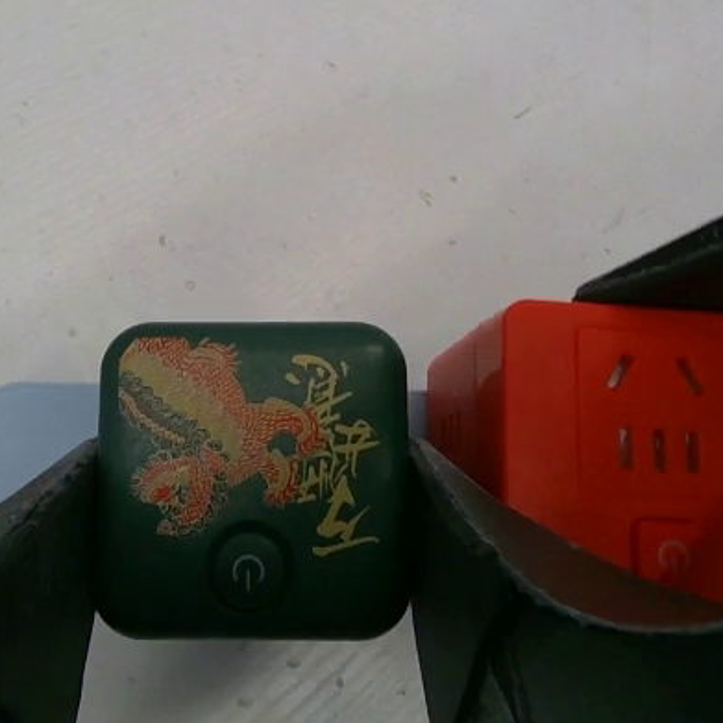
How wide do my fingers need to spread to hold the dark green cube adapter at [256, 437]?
55 millimeters.
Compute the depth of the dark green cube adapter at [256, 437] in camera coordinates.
128 millimeters.
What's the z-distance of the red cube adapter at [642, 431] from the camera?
128 millimeters.
